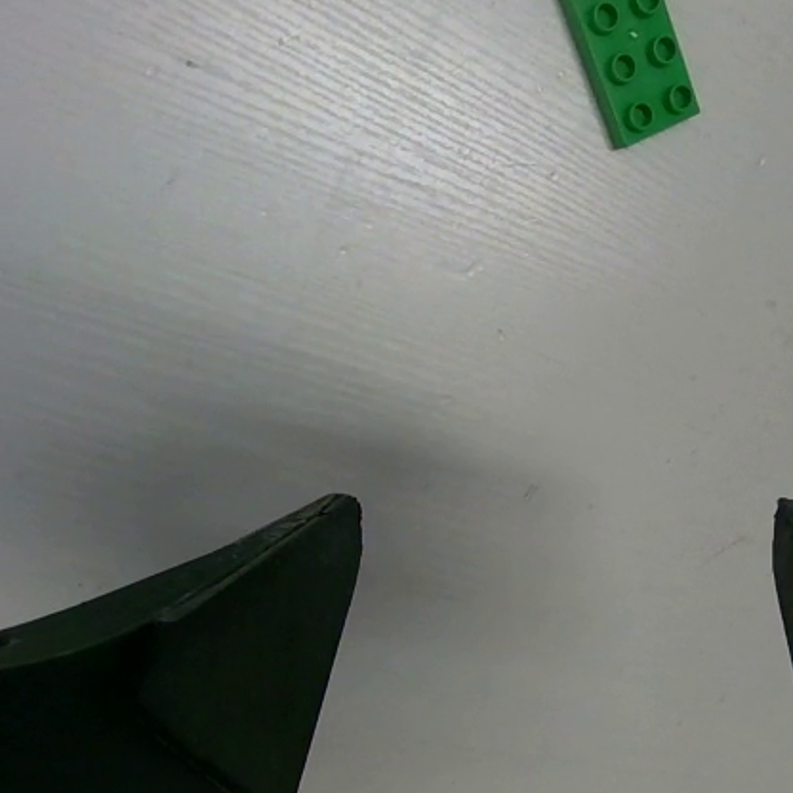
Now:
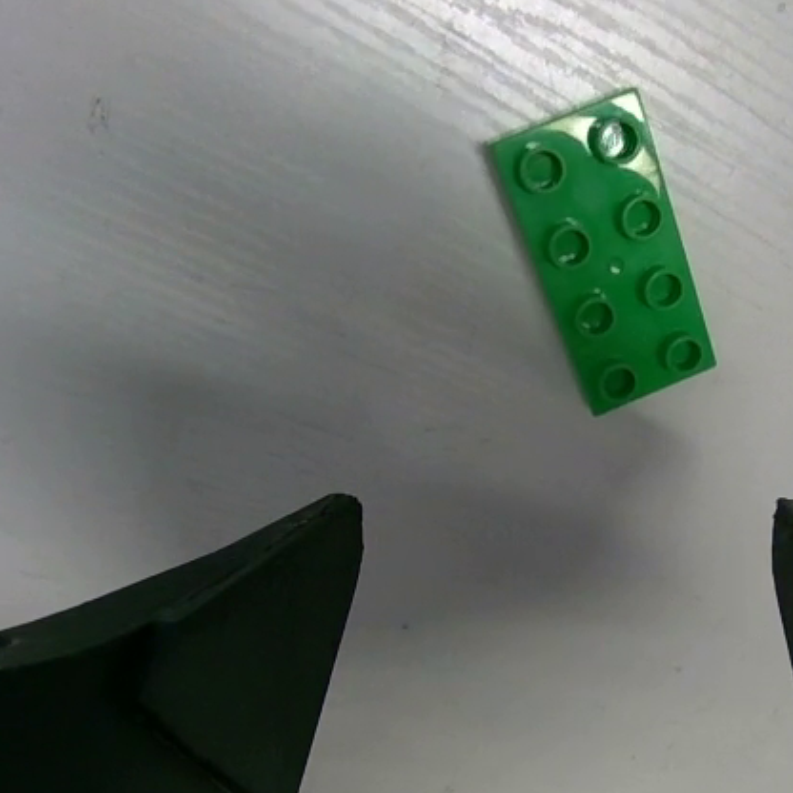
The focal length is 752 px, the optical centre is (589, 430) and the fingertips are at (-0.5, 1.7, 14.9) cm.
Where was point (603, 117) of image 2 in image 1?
out of view
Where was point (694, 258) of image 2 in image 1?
[679, 35]
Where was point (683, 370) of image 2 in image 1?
[682, 110]
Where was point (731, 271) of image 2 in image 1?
[700, 55]
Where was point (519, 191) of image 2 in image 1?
out of view
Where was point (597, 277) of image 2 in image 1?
[623, 40]
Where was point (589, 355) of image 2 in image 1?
[621, 97]
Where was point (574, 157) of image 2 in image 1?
out of view
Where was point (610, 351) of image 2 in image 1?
[634, 93]
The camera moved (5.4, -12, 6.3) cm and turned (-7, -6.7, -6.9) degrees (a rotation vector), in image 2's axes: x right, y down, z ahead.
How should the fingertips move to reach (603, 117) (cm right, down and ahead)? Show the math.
Same point in image 1: out of view, so can't triangulate
Depth ≈ 14.7 cm
Right of the camera = (x - centre x) × depth / focal length = (603 - 589) × 14.7 / 752 = 0.3 cm
Down from the camera = (y - centre y) × depth / focal length = (117 - 430) × 14.7 / 752 = -6.1 cm
Offset = (right, down, depth) - fingertips = (0.3, -6.1, 14.7) - (-0.5, 1.7, 14.9) = (0.8, -7.8, -0.2) cm
Between the fingers? no
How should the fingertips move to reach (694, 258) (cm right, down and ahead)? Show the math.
Same point in image 1: (679, 35)
Lens distortion: small
With the camera's turn undone = (679, 35) rotated by (7, 6.7, 6.9) degrees = (839, -82)
Shift in y = -82 - 258 = -340 px
Pixels from centre = -82 - 430 = -512 px
Depth = (focal length × move down - pixels from centre × move ahead) / shift = (752 × (-12) - (-512) × 6.3) / (-340) = (-9024 - (-3225.6)) / (-340) = -5798.4 / (-340) = 17.1 cm
Right of the camera = (x - centre x) × depth / focal length = (694 - 589) × 17.1 / 752 = 2.4 cm
Down from the camera = (y - centre y) × depth / focal length = (258 - 430) × 17.1 / 752 = -3.9 cm
Offset = (right, down, depth) - fingertips = (2.4, -3.9, 17.1) - (-0.5, 1.7, 14.9) = (2.9, -5.6, 2.2) cm
Between the fingers? no
